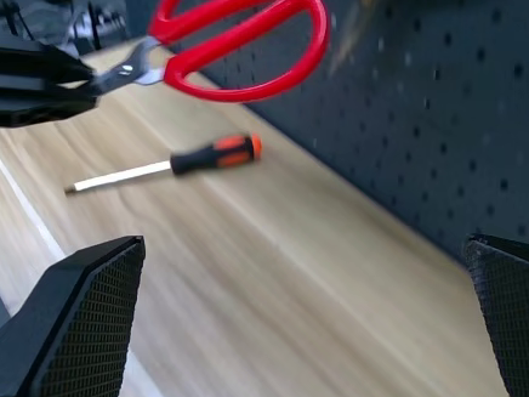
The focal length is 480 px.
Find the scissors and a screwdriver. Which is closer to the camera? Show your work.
Scissors: at (222, 45), depth ≈ 22.2 cm
Screwdriver: at (233, 151), depth ≈ 45.6 cm
Comparison: 22.2 < 45.6
Closer to the camera: scissors
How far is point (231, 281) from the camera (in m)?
0.366
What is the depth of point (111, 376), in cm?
8.1
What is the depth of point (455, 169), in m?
0.345
